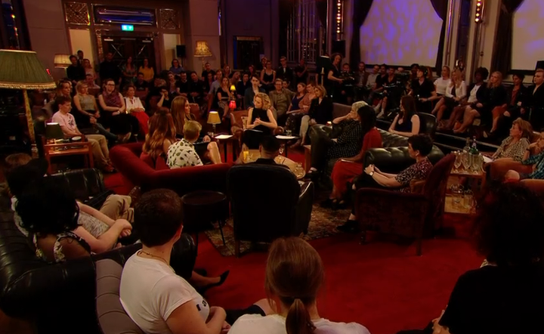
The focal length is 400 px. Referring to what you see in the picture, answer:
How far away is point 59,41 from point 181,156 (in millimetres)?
8884

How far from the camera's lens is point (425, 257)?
3434 millimetres

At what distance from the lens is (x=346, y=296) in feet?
9.42

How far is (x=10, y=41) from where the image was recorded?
9.91 metres

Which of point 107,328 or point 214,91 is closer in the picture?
point 107,328

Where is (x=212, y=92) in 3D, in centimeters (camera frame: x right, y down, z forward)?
(-138, -173, 922)

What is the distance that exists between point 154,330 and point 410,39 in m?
9.77

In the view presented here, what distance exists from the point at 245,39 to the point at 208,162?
10216 mm

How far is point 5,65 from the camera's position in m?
2.99

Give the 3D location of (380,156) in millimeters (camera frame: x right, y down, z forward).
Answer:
(1125, -106, 4125)

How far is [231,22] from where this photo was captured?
13.7m

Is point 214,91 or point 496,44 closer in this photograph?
point 496,44

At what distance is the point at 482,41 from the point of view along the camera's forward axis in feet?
26.0

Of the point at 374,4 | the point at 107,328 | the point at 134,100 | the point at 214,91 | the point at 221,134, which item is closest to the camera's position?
the point at 107,328

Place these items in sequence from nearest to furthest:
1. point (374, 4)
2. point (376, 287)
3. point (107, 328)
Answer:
point (107, 328)
point (376, 287)
point (374, 4)

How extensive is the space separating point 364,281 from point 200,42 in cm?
992

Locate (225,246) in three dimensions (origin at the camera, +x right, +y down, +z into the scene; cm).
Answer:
(-43, 73, 364)

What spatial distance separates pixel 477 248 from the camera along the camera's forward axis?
142 centimetres

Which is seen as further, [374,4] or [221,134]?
[374,4]

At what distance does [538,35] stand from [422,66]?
2.10m

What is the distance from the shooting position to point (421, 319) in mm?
2617

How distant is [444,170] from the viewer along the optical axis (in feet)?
10.9

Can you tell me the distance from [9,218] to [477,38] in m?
8.45
